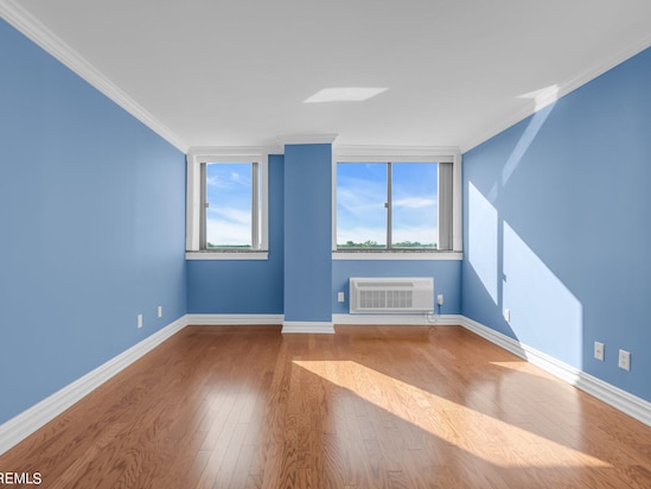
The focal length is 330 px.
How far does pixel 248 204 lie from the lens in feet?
15.9

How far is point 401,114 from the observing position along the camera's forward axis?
11.7ft

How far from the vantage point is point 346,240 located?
489 centimetres

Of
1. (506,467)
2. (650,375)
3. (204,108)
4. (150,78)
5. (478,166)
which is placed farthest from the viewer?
(478,166)

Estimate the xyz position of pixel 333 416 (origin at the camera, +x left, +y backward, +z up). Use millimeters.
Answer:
(-51, -2187, -1132)

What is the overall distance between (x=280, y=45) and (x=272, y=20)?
244mm

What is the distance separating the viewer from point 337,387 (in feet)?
8.66

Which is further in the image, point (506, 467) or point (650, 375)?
point (650, 375)

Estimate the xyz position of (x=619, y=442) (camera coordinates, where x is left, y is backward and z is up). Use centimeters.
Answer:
(-168, -201, -114)

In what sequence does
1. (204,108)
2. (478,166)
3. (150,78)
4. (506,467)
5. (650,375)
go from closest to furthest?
(506,467) < (650,375) < (150,78) < (204,108) < (478,166)

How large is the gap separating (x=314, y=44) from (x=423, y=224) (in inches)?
130

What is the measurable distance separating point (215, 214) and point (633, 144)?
4.44 metres

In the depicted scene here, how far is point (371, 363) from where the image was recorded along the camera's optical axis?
320 cm

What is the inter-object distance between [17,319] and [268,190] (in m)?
3.29

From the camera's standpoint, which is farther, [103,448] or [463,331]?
[463,331]

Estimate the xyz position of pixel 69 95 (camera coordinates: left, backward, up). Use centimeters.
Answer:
(183, -226, 106)

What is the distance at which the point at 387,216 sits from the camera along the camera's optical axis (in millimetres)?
4935

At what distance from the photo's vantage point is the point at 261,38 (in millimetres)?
2185

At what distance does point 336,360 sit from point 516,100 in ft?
9.92

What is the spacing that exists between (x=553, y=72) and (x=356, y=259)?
113 inches

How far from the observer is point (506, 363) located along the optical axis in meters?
3.32

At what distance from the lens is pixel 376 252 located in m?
4.75

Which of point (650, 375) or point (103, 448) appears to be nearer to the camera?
point (103, 448)
